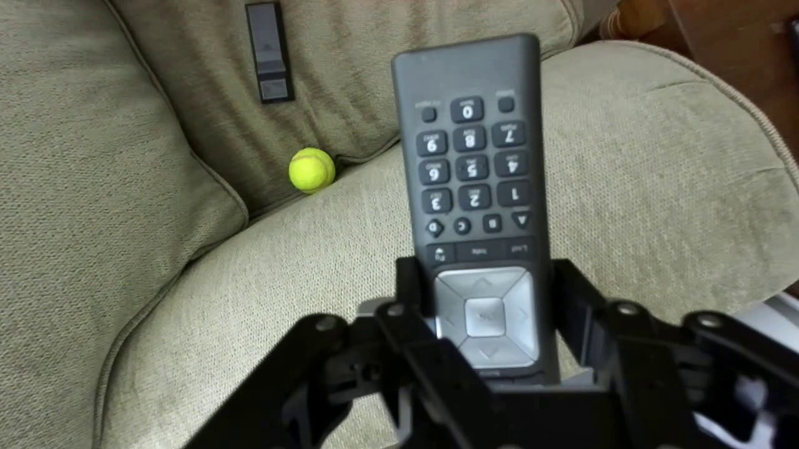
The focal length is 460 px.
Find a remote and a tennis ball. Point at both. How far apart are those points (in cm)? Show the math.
Remote: at (471, 156), depth ≈ 14.6 cm
Tennis ball: at (311, 169), depth ≈ 61.9 cm
Offset across the image ≈ 15.4 cm
Depth offset = 61.9 − 14.6 = 47.3 cm
Total distance = √(offset across the image² + depth offset²) = √(15.4² + 47.3²) = 49.7 cm
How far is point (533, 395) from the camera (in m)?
0.10
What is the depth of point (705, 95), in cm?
40.6
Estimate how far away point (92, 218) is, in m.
0.42
